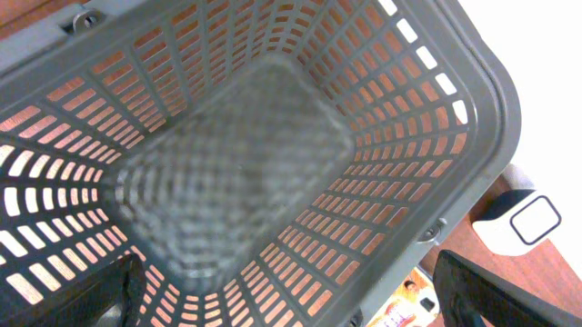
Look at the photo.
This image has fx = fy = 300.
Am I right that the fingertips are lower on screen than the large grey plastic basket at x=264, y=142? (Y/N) Y
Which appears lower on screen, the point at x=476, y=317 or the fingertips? the point at x=476, y=317
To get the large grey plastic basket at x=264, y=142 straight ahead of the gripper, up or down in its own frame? down
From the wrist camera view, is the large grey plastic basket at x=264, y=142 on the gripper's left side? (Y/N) Y
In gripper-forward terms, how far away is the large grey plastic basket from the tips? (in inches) 14.3 inches
